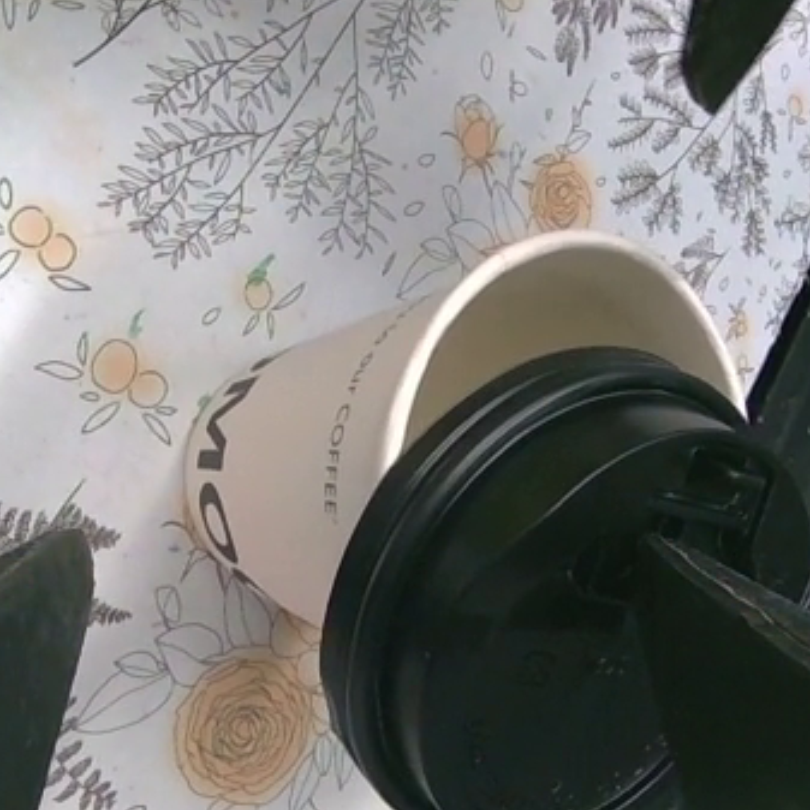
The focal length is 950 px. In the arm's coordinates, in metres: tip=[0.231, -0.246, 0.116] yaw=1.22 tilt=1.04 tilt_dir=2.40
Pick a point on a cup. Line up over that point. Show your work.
Cup: at (296, 441)
Going straight down, the gripper lands at: (361, 557)
Gap right in the picture ≈ 0.004 m
Gap up in the picture ≈ 0.019 m
Picture right, in the arm's axes = (cos(yaw), sin(yaw)) = (cos(1.22), sin(1.22)) = (0.344, 0.939)
Picture up, in the arm's axes = (-sin(yaw), cos(yaw)) = (-0.939, 0.344)
Move = gap right × picture right + gap up × picture up = 0.004 × (0.344, 0.939) + 0.019 × (-0.939, 0.344) = (-0.016, 0.010) m
Goal = tip + move = (0.231, -0.246) + (-0.016, 0.010) = (0.215, -0.236) m
Distance to move = √((-0.016)² + 0.010²) = 0.019 m
Already lined up (within 0.02 m)? 0.019 < 0.02, so yes
